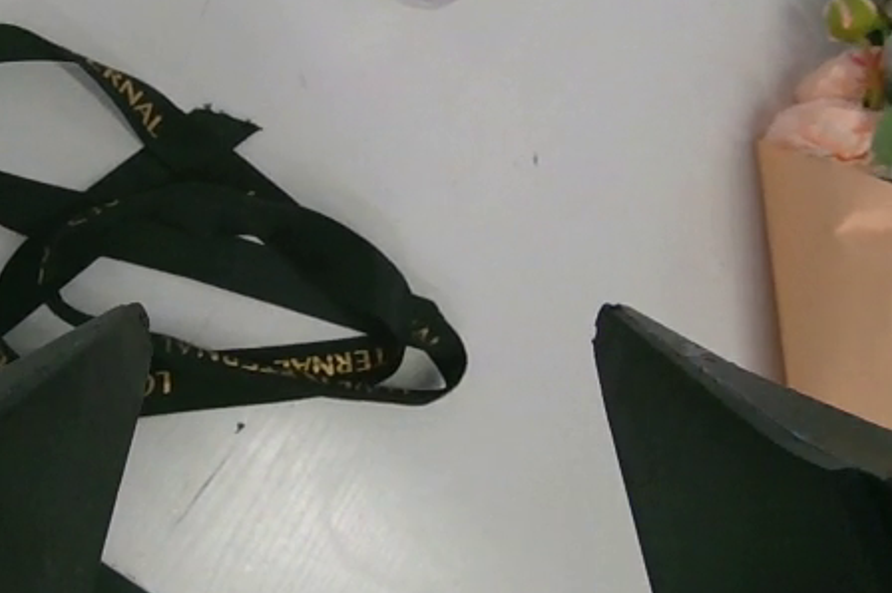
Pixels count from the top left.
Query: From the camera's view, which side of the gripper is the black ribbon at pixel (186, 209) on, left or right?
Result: left
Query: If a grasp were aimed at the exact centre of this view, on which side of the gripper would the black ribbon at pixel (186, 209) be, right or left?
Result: left
